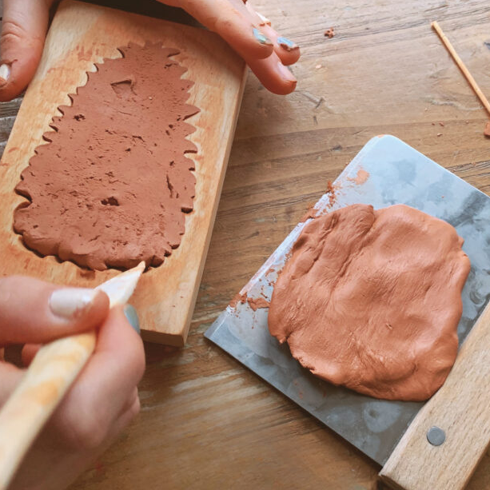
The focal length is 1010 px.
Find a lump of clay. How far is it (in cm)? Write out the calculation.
Position in the image: (114, 167)
Edge pixels: (73, 260), (165, 48)
Size in the image = √((165 − 73)² + (260 − 48)²) = 231 px
Physical size ≈ 10.4 cm
Distance from the camera = focal length × physical size ÷ size in the image = 1010 × 10.4 ÷ 231 = 45.5 cm
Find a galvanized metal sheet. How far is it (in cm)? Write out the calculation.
Position in the image: (377, 189)
Edge pixels: (287, 396), (461, 180)
Size in the image = √((461 − 287)² + (396 − 180)²) = 277 px
Physical size ≈ 13.1 cm
Distance from the camera = focal length × physical size ÷ size in the image = 1010 × 13.1 ÷ 277 = 47.8 cm
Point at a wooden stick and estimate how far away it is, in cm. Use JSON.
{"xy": [467, 75], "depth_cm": 53.4}
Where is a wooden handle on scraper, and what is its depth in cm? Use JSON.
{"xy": [488, 369], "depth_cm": 45.3}
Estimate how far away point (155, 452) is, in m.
0.440
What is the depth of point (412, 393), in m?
0.446
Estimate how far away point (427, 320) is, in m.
0.458
